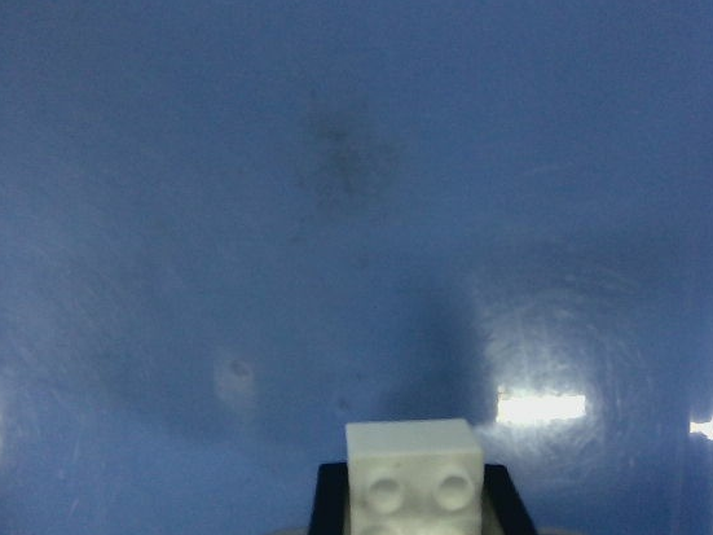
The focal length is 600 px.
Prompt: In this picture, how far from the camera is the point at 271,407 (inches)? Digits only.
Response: 6.4

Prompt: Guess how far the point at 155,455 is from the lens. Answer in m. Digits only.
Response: 0.163

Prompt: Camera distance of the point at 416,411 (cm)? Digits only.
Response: 16.4

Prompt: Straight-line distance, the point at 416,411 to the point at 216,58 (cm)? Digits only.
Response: 10.6

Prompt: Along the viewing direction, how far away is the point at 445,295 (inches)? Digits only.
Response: 6.3

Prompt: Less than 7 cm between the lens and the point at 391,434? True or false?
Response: false

